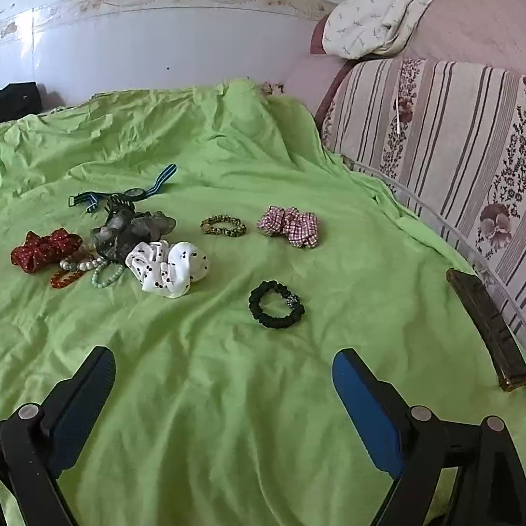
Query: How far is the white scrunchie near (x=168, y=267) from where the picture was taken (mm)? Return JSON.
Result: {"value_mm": 288}
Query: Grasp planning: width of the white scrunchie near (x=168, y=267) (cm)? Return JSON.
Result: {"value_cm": 6.4}
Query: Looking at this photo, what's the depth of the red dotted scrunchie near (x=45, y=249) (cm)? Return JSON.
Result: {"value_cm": 32.9}
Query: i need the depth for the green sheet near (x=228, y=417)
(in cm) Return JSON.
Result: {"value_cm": 18.5}
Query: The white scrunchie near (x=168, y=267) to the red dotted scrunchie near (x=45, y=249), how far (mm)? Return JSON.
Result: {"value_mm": 180}
